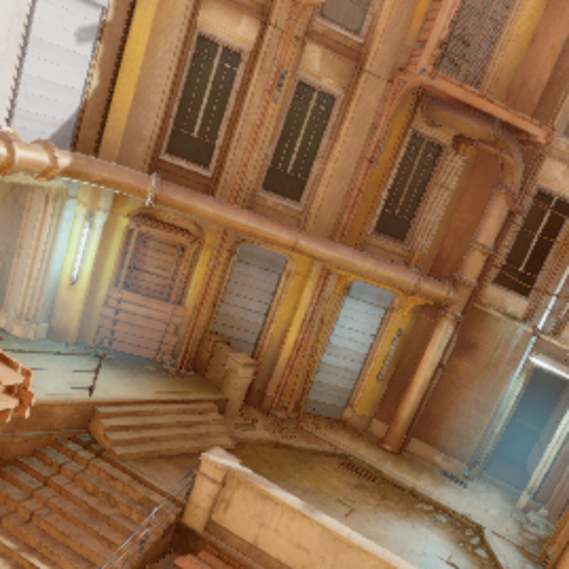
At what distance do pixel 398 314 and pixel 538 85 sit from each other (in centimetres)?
634

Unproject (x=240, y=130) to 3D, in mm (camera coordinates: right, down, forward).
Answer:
(-851, -3223, 15833)

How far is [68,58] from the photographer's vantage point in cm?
1393

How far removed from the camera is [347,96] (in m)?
16.2

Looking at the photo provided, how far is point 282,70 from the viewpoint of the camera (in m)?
15.4

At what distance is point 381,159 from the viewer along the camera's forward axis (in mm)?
16650

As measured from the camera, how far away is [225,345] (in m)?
16.8

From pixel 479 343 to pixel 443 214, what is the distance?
134 inches

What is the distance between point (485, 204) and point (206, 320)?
7.47 meters

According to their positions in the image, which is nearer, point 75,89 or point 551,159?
point 75,89

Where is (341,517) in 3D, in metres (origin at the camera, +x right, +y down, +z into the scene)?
(1.24, 5.02, 13.89)

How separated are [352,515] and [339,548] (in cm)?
304

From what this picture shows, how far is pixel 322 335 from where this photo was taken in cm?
1750

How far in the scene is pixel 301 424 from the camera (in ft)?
57.1

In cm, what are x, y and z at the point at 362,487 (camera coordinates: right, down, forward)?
(189, 488, 1553)

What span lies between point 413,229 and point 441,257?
100 cm

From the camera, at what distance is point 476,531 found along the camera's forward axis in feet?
49.4

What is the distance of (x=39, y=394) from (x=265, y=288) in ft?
19.5

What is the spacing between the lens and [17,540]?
12060 mm

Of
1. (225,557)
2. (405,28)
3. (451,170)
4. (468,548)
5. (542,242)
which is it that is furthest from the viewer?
(542,242)

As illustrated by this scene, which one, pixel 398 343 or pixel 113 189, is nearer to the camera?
pixel 113 189

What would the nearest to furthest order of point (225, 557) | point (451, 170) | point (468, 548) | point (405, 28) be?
point (225, 557) → point (468, 548) → point (405, 28) → point (451, 170)

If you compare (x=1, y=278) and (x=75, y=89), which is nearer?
(x=75, y=89)
